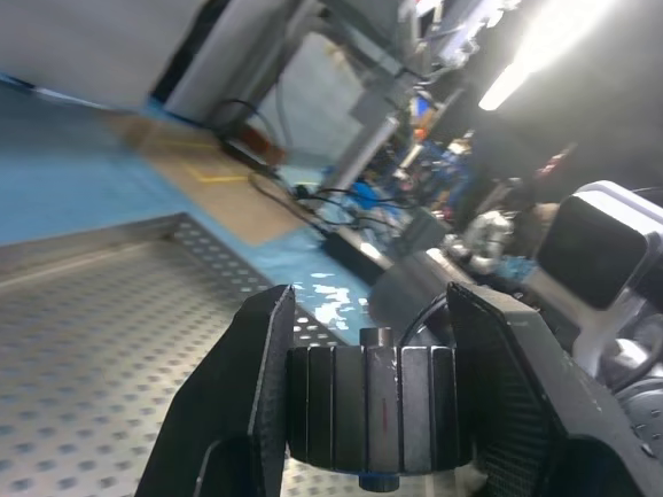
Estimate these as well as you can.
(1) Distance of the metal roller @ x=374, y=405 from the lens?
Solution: about 7.6cm
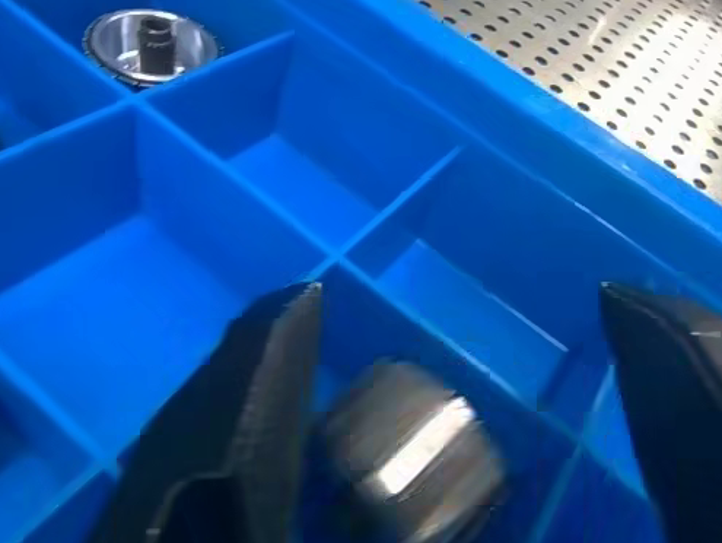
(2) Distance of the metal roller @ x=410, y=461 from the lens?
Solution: about 10.2cm
